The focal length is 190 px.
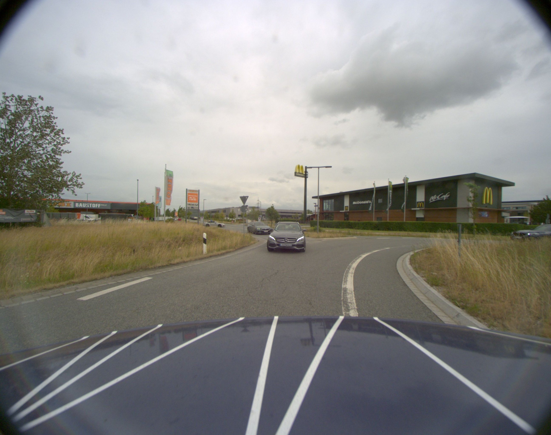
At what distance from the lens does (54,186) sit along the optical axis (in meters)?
15.2

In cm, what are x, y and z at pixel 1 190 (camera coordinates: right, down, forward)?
(-1828, -194, 1284)

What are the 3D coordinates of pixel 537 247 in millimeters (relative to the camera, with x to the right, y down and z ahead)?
(8885, 943, 6589)

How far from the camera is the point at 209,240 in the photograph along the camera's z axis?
14610 mm

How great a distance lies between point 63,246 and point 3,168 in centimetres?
1146

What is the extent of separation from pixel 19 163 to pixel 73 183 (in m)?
4.05

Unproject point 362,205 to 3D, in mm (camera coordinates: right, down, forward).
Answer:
(22289, -3571, 49940)

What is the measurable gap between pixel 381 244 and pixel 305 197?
54.1 meters

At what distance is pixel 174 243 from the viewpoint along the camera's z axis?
11452 millimetres

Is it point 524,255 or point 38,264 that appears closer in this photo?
point 524,255

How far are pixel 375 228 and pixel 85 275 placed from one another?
113ft

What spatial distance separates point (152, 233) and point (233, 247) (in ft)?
16.9

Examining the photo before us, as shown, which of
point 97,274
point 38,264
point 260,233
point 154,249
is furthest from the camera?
point 260,233

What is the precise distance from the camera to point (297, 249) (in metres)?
9.17

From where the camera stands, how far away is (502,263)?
240 inches

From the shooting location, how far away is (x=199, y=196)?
121ft

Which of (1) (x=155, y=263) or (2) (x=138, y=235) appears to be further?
(2) (x=138, y=235)

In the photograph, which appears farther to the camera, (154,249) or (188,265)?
(154,249)

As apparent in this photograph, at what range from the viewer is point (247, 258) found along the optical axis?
8384 mm

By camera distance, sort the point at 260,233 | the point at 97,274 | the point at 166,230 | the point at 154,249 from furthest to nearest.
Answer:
the point at 260,233, the point at 166,230, the point at 154,249, the point at 97,274

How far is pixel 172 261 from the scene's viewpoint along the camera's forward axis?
751cm

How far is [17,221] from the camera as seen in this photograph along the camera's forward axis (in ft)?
45.7

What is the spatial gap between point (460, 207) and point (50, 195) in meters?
52.0
